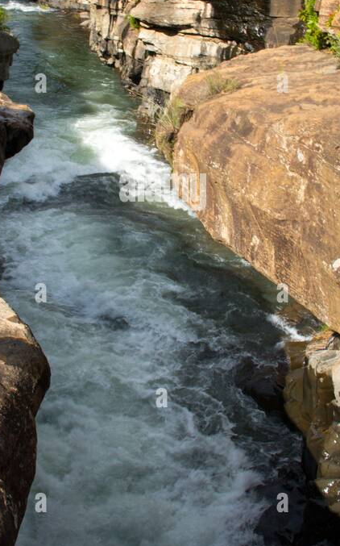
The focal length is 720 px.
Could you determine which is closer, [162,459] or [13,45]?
[162,459]

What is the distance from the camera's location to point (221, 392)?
12883 millimetres

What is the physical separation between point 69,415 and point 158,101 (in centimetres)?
1545

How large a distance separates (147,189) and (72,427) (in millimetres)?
10056

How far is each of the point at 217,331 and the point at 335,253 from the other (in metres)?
6.40

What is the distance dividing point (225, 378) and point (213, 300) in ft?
8.57

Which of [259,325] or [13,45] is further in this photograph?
[13,45]

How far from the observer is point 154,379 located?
13267mm

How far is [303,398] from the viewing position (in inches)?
471

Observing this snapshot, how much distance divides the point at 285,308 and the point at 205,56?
11.3m

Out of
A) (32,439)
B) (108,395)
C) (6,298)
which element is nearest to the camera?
(32,439)

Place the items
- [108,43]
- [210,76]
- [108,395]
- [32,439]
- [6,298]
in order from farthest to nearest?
[108,43] → [6,298] → [108,395] → [210,76] → [32,439]

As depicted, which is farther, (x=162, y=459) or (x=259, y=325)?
(x=259, y=325)

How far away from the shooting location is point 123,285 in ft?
52.9

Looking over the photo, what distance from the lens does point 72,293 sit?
51.7ft

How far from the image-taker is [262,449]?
459 inches

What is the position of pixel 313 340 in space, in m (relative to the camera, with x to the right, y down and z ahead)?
(2.49, 1.17, 12.71)

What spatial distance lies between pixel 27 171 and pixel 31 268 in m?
5.89

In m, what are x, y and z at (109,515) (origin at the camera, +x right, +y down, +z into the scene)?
(-0.88, 3.53, 10.78)

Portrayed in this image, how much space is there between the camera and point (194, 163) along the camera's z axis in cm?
1002

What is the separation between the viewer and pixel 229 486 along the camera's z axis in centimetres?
1117

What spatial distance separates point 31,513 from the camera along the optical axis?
35.3 feet

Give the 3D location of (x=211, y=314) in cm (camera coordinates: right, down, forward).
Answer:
(85, 84, 1495)
